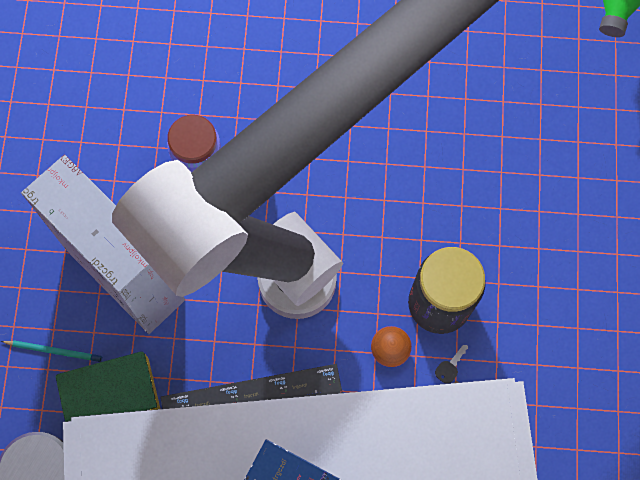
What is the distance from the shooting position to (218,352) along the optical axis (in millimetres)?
1270

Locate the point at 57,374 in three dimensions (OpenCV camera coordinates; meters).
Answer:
(-0.301, 0.154, 1.223)

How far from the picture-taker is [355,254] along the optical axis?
1.31 m

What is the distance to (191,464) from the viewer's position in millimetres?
895

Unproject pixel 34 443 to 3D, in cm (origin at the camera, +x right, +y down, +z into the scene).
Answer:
(-32.2, 23.0, 120.3)

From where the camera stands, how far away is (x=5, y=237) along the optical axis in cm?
130.8

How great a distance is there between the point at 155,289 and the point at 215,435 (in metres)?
0.29

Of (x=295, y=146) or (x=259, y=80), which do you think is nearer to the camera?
(x=295, y=146)

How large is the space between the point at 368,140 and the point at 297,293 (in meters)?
0.28

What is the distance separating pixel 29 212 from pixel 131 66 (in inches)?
9.04

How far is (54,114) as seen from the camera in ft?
4.45

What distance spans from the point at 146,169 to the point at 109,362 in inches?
10.02

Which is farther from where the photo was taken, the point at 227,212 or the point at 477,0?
the point at 477,0

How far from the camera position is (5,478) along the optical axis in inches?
46.93

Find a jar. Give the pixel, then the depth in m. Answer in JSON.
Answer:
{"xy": [446, 290], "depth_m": 1.165}

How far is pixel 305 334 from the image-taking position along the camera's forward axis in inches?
50.31

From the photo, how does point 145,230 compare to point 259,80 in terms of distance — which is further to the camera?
point 259,80

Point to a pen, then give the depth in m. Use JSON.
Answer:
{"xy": [54, 350], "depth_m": 1.261}

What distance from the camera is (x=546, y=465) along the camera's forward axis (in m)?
1.24
